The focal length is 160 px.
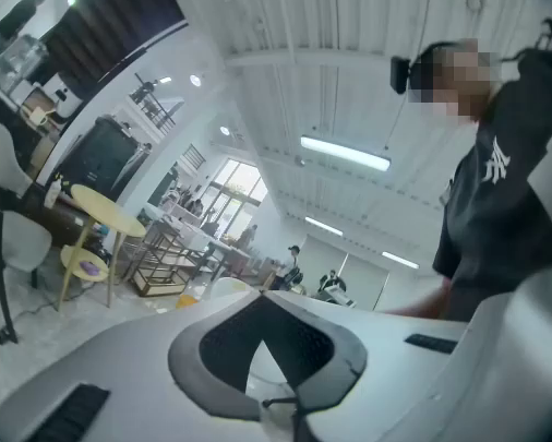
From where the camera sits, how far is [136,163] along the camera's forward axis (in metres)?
1.60

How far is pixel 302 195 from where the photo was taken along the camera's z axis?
14.112 feet

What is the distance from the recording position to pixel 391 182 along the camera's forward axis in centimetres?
228.9

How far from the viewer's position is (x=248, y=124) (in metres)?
2.38

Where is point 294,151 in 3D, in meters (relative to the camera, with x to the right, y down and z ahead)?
(0.336, -1.250, 2.793)

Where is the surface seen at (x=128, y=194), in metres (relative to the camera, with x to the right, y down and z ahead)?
(-1.485, -0.241, 1.280)

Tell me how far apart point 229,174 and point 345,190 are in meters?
3.63

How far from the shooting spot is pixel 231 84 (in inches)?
66.59

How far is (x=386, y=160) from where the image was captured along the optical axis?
1611 millimetres

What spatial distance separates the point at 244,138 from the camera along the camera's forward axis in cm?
261.5

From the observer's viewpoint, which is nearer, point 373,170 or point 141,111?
point 373,170

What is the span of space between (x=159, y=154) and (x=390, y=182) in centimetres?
314.7

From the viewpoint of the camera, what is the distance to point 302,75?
1.43m

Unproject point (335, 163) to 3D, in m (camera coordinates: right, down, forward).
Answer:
(0.996, -0.945, 2.563)

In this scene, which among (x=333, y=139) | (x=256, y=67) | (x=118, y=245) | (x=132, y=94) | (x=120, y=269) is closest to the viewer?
(x=118, y=245)

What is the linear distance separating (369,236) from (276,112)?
3.71 m

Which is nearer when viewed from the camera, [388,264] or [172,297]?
[172,297]

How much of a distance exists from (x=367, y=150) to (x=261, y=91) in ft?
5.43

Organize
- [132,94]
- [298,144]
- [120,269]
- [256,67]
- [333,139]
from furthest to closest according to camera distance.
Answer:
[132,94] > [298,144] > [333,139] > [256,67] > [120,269]

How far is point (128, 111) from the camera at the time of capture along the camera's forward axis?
3.71 metres

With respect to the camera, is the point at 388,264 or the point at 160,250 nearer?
the point at 160,250

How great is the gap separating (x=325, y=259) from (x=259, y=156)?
11.798 ft

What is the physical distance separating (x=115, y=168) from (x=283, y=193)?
394.1 cm
